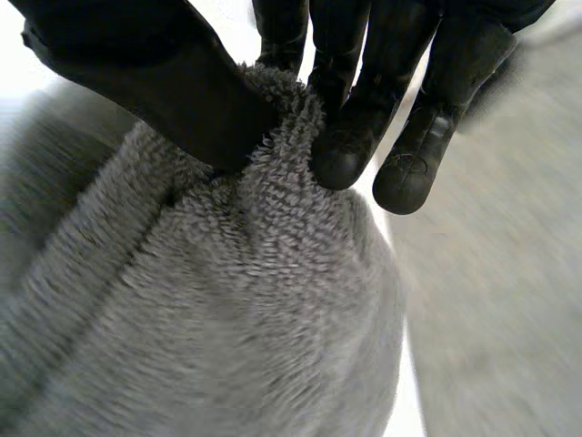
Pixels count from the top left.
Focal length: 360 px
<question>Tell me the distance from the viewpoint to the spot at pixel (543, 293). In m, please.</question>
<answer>0.563 m</answer>
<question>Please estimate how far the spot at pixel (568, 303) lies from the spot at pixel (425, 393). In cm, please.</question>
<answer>26.3 cm</answer>
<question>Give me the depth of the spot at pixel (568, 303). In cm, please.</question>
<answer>54.1 cm</answer>
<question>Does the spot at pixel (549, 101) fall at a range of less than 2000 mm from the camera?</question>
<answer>yep</answer>
